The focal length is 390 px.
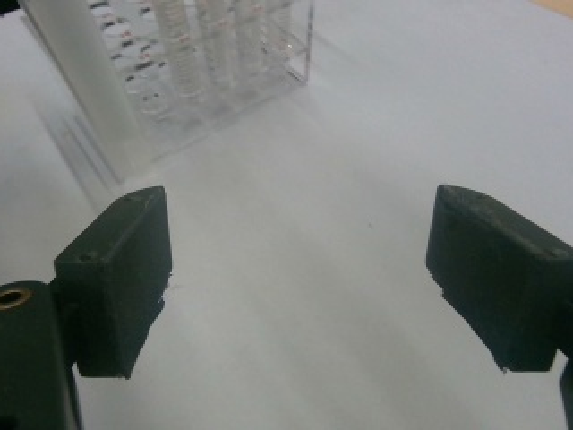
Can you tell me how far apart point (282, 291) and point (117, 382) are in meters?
0.088

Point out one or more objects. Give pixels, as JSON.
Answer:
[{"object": "clear holder", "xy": [224, 61]}]

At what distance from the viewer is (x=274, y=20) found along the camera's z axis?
9.48 inches

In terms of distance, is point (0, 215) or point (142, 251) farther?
point (0, 215)

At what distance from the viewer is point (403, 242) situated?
0.711 ft

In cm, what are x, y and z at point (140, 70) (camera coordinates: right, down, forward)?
(-8.2, -8.1, 21.4)

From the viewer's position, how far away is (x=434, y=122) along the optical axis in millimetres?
269

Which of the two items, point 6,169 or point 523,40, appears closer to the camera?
point 6,169

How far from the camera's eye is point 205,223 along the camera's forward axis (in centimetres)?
22.2

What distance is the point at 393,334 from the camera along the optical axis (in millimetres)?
189

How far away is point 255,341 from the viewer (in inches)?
7.32

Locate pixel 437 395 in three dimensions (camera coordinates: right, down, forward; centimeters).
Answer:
(6.7, 8.0, 17.4)

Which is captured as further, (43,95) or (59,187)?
(43,95)

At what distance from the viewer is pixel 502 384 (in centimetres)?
17.7

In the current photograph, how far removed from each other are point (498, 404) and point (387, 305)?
2.42 inches

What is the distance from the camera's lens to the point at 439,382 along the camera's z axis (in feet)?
0.580

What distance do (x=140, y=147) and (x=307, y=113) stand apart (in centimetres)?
11.4

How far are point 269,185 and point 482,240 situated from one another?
16.3 cm
